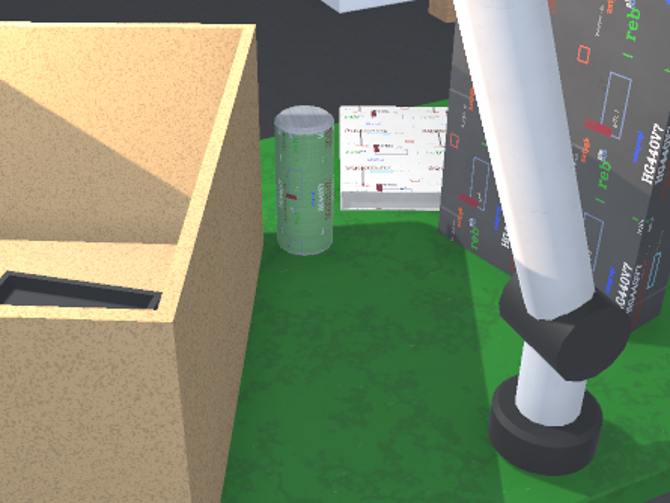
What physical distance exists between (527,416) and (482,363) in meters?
0.105

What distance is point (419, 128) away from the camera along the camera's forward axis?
105.8cm

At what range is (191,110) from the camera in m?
0.812

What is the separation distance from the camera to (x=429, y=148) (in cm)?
101.9

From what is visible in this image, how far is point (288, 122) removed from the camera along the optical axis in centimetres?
81.6

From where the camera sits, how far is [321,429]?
27.37 inches

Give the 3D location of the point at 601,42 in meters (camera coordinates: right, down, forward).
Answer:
(0.194, -0.152, 0.694)

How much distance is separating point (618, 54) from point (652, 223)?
0.439 feet

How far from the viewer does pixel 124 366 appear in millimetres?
462

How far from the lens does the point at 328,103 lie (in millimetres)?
2961

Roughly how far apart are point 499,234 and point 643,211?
0.158 m

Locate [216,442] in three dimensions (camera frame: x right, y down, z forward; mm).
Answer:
(-77, 123, 607)

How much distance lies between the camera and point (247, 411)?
709mm
